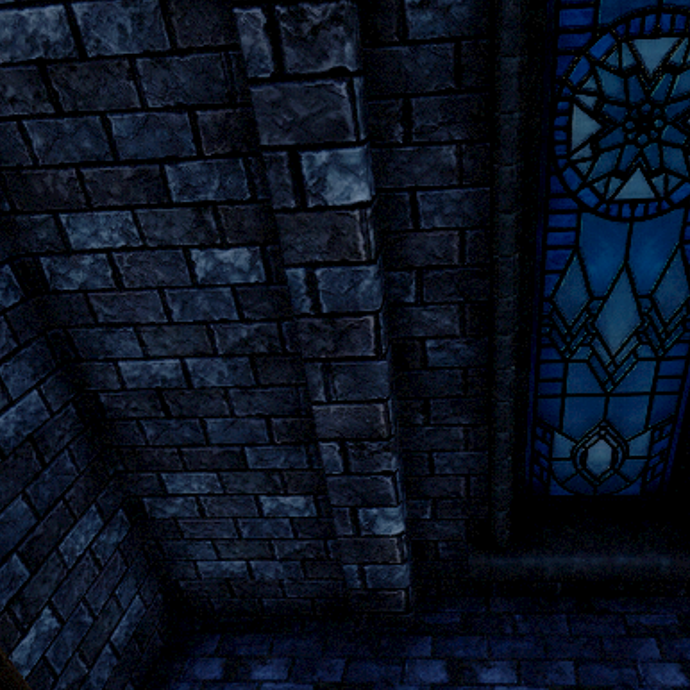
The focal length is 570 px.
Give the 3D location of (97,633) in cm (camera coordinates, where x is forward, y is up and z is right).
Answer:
(327, -167, -140)

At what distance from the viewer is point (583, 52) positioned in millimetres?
2659

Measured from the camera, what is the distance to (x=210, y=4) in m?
2.49

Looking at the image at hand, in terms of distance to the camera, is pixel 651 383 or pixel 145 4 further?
pixel 651 383

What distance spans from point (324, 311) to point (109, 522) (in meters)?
1.89

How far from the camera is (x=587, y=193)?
2882 millimetres

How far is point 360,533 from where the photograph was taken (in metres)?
3.43

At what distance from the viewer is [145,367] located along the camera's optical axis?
3.25m

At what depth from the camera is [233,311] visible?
3.02m

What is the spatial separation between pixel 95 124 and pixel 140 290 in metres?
0.72

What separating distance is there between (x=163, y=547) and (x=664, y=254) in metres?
3.55

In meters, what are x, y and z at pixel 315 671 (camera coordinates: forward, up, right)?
(3.55, -2.16, -0.20)

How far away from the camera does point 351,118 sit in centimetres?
248

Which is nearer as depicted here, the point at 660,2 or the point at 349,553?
the point at 660,2

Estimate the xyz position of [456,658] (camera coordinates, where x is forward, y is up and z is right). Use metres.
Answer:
(3.45, -2.08, 0.73)

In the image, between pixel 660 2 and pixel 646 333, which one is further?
pixel 646 333

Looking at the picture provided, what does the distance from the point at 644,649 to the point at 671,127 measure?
308 cm

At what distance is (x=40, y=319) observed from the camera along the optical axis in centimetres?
317

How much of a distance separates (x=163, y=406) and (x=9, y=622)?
4.10ft

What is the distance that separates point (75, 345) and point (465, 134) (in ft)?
7.35

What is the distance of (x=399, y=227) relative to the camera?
290 centimetres
